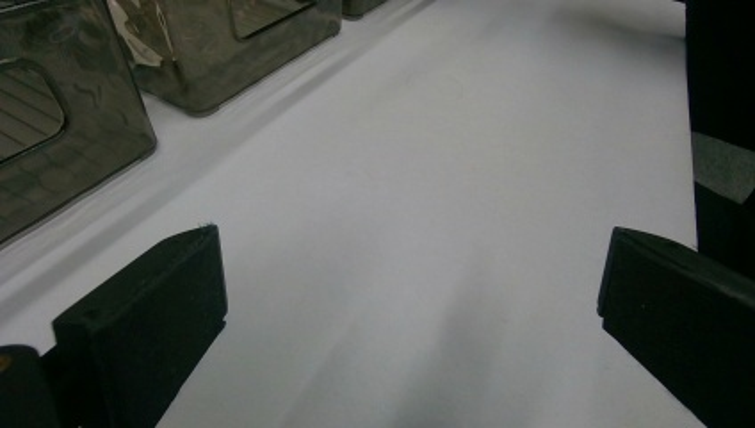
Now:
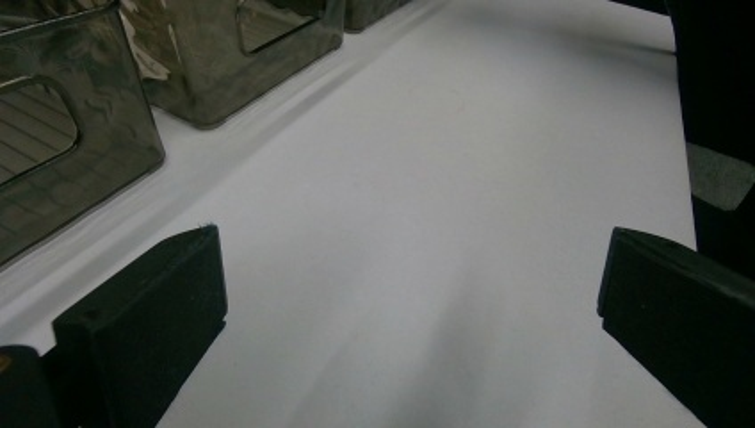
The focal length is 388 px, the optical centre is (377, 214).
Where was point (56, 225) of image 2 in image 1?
[46, 211]
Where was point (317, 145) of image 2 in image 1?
[311, 133]
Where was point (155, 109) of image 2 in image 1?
[147, 95]
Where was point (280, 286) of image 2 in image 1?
[268, 273]
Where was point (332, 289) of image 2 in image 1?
[320, 277]
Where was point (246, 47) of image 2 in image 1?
[239, 32]
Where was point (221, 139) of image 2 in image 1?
[215, 127]
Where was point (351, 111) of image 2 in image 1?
[347, 99]
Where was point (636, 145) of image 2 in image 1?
[639, 134]
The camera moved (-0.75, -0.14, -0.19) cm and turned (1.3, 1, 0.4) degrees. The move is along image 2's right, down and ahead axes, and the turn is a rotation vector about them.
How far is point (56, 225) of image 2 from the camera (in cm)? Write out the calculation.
Same point in image 1: (46, 211)
Lens distortion: small
Corrected for the turn = (46, 211) rotated by (-1.3, -1, -0.4) degrees = (34, 222)
Disparity in x = 34 - 56 = -22 px
Pixels from centre = 34 - 377 = -343 px
Depth = (focal length · move right - pixels from centre · move ahead) / disparity = (388 · (-0.75) - (-343) · (-0.19)) / (-22) = (-291 - 65.17) / (-22) = -356.17 / (-22) = 16.2 cm
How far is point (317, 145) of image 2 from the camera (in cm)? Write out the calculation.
Same point in image 1: (311, 133)
Lens distortion: small
Corrected for the turn = (311, 133) rotated by (-1.3, -1, -0.4) degrees = (304, 142)
Disparity in x = 304 - 317 = -13 px
Pixels from centre = 304 - 377 = -73 px
Depth = (focal length · move right - pixels from centre · move ahead) / disparity = (388 · (-0.75) - (-73) · (-0.19)) / (-13) = (-291 - 13.87) / (-13) = -304.87 / (-13) = 23.5 cm
